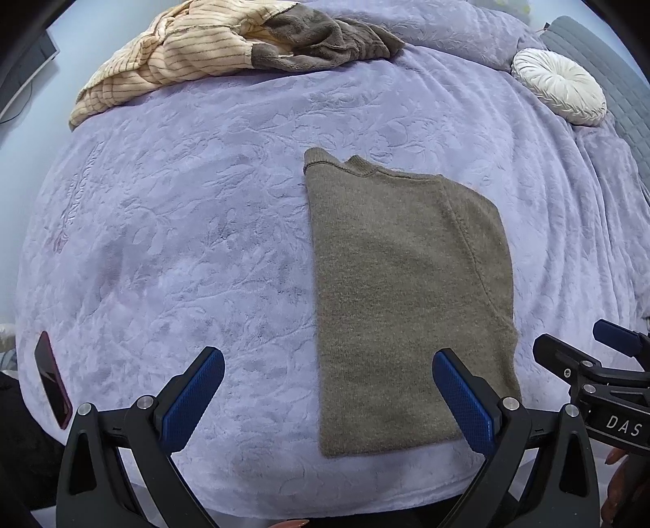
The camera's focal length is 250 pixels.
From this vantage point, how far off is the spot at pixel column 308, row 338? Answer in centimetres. Approximately 23.3 cm
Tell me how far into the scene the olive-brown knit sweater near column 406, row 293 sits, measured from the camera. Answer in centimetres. Approximately 20.7 cm
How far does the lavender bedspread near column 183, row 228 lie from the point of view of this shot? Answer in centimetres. Approximately 25.7 cm
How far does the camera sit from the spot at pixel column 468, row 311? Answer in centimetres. Approximately 20.8 cm
